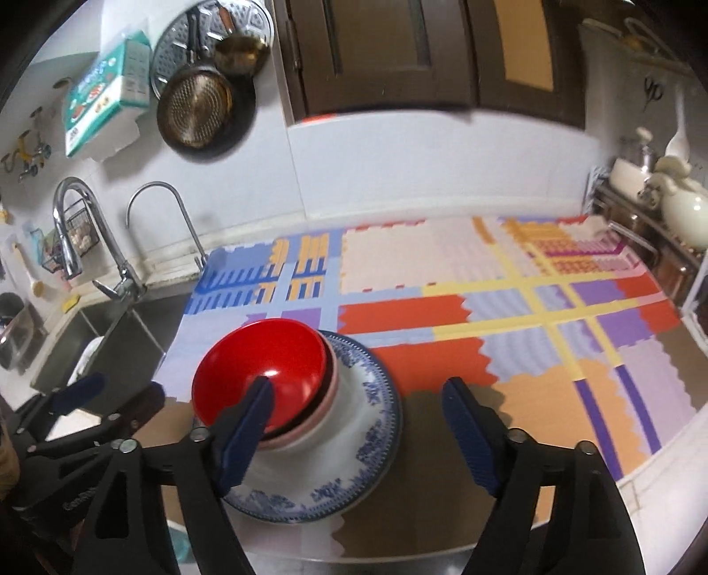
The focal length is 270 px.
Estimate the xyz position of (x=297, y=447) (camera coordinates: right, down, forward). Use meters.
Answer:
(-0.045, 0.106, 0.178)

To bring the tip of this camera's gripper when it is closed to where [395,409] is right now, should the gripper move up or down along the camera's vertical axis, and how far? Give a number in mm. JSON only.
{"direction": "down", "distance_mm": 58}

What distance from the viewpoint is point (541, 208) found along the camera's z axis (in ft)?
1.69

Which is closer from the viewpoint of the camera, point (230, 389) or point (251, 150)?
point (230, 389)

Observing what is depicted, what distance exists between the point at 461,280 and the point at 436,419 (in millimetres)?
231

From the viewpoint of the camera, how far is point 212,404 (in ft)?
0.64

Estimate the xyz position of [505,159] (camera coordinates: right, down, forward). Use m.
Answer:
(0.315, -0.308, 0.461)

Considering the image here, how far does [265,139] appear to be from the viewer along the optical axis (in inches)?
17.10

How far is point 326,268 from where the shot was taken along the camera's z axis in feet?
1.53

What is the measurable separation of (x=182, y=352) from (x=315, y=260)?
28.6 centimetres

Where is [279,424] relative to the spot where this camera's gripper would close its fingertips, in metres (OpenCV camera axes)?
(-0.054, 0.045, 0.038)

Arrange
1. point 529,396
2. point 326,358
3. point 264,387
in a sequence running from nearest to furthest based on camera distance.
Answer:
point 264,387
point 326,358
point 529,396

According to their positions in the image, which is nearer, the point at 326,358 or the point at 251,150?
the point at 326,358

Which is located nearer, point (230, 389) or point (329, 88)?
point (230, 389)

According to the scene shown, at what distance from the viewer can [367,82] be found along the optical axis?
1.267ft

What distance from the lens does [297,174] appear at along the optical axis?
0.49m

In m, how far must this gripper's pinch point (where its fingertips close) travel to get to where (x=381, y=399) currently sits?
0.13

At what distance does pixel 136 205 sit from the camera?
0.48 meters

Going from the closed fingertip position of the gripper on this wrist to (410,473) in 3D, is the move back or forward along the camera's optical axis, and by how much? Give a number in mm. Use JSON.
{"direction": "forward", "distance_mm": 77}

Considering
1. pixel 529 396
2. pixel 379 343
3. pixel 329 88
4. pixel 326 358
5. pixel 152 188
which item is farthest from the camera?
pixel 152 188

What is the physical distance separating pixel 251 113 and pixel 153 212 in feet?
1.16

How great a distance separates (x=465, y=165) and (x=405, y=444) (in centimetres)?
51.7

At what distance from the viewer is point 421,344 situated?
12.51 inches

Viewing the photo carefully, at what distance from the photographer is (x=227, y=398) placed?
21.6 cm

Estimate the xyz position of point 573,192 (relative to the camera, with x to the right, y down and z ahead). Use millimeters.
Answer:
(549, -286, 489)

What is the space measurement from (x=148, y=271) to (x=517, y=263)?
0.88 meters

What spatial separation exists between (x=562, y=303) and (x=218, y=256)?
2.133 feet
